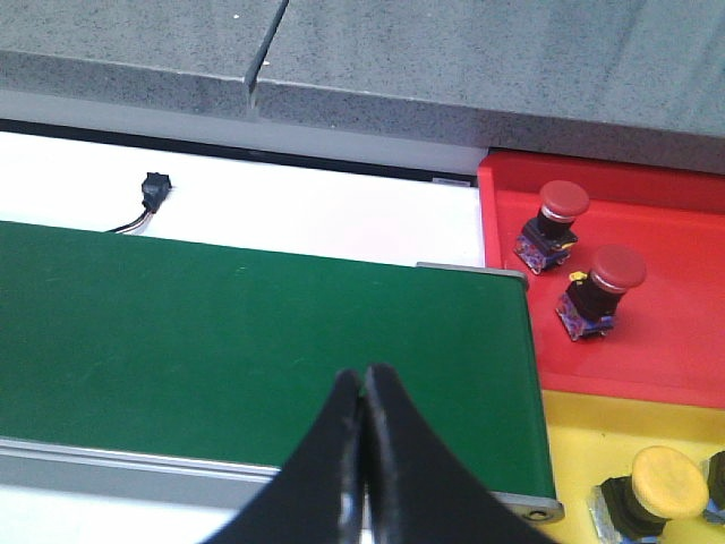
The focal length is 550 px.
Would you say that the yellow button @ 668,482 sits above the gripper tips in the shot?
no
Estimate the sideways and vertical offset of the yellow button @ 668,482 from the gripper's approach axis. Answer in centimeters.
16.0 cm to the right, 14.0 cm down
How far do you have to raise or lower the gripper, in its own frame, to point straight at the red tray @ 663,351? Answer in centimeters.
14.8 cm down
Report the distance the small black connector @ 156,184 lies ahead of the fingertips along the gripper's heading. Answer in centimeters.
40.4 cm
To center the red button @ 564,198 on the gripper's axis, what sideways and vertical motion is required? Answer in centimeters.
15.9 cm to the right, 3.7 cm down
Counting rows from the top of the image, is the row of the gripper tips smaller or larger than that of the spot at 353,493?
smaller
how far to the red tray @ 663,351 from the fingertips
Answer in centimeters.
39.3 cm
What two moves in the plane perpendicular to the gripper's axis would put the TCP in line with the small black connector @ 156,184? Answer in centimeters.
18.5 cm to the left, 4.2 cm down
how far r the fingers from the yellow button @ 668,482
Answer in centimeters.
25.0 cm
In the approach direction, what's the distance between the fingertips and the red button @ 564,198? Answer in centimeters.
32.2 cm
